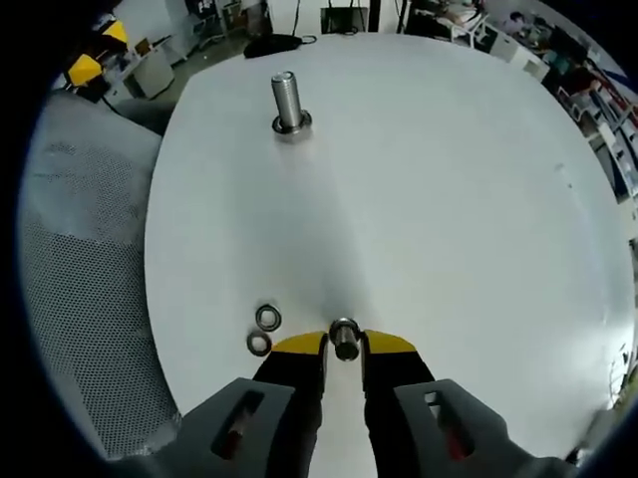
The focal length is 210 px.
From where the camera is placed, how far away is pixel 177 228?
15.9 cm

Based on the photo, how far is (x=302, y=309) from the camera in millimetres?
137

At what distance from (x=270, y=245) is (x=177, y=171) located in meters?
0.154

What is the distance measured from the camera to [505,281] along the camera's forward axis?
0.452 feet

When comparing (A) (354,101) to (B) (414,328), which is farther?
(A) (354,101)

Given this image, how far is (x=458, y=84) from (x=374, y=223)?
0.308 metres

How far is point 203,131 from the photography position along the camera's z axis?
0.198 m

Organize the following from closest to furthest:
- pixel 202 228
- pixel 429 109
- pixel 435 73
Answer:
pixel 202 228, pixel 429 109, pixel 435 73

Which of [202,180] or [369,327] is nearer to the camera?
[369,327]

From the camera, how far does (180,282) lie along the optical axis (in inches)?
5.64

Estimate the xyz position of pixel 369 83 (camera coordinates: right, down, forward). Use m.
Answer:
(0.046, -0.203, 0.216)

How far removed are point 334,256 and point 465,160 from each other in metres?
0.165

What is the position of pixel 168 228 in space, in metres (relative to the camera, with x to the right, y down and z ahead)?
(-0.160, -0.011, 0.159)

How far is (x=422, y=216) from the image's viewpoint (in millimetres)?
156

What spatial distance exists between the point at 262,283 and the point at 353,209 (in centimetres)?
8.7

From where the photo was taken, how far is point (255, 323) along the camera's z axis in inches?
5.29

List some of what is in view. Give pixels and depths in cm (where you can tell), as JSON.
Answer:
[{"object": "grey mesh chair", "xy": [79, 299]}, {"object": "short threaded stud", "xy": [285, 103], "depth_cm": 14.1}, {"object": "white table", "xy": [450, 198], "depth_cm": 16.1}, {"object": "metal washer", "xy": [344, 339]}, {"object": "black mouse", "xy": [274, 41]}]

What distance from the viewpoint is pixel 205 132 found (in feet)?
0.645
